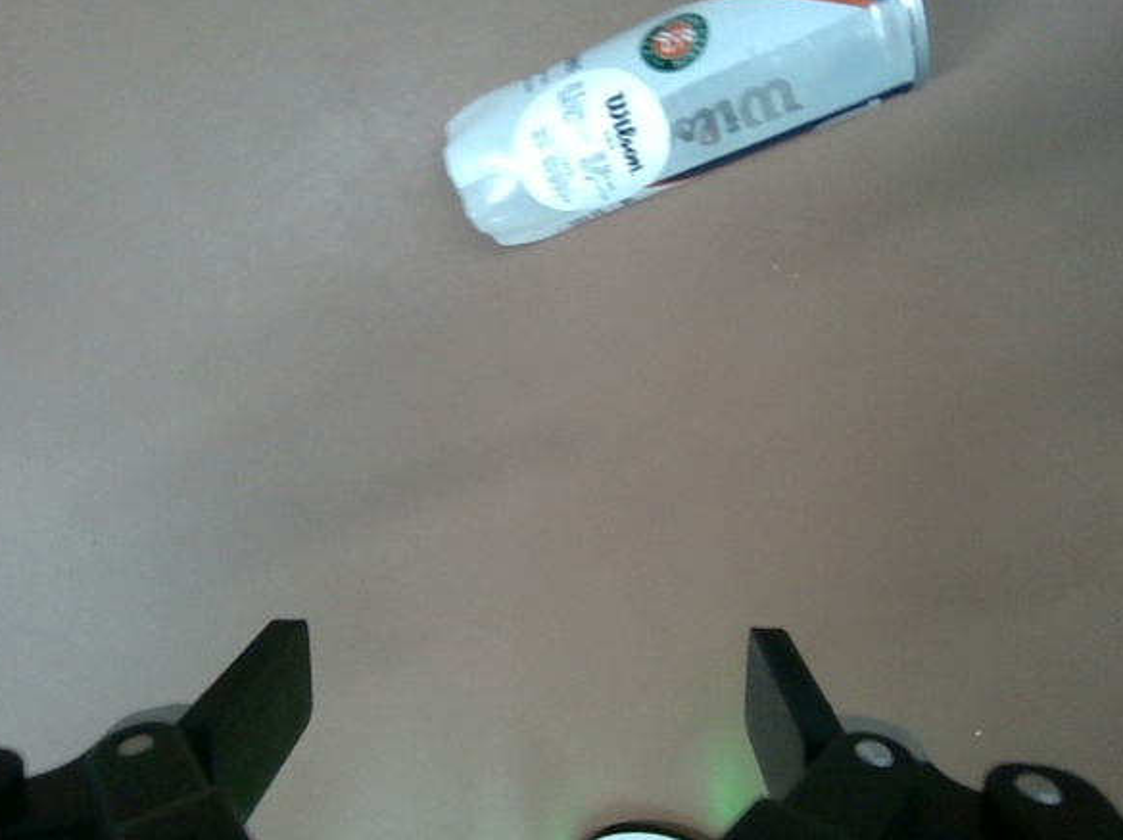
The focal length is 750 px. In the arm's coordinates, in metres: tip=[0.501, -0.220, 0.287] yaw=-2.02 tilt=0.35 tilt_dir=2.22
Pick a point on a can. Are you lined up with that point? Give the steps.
Can: pixel (803, 45)
Spot straight below the gripper: (639, 300)
Error right in the picture ≈ 0.071 m
Error up in the picture ≈ 0.132 m
Picture right, in the arm's axes = (cos(yaw), sin(yaw)) = (cos(-2.02), sin(-2.02)) = (-0.434, -0.901)
Picture up, in the arm's axes = (-sin(yaw), cos(yaw)) = (0.901, -0.434)
Move = error right × picture right + error up × picture up = 0.071 × (-0.434, -0.901) + 0.132 × (0.901, -0.434) = (0.088, -0.121) m
Target = tip + move = (0.501, -0.220) + (0.088, -0.121) = (0.589, -0.341) m
Distance to move = √(0.088² + (-0.121)²) = 0.150 m
Lined up (within 0.02 m)? 0.150 ≥ 0.02, so no
